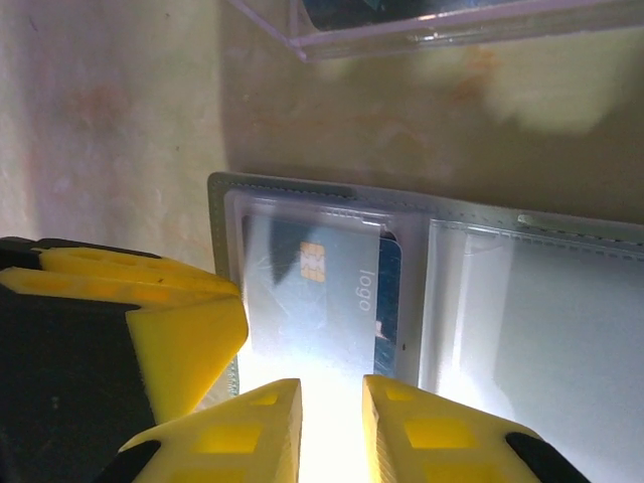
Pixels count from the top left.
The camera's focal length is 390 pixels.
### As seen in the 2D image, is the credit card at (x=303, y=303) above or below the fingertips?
above

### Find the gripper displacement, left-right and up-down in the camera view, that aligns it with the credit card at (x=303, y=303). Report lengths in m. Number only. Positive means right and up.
(-0.008, 0.006)

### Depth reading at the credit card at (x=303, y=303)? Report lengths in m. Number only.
0.118

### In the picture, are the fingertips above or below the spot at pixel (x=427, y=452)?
above

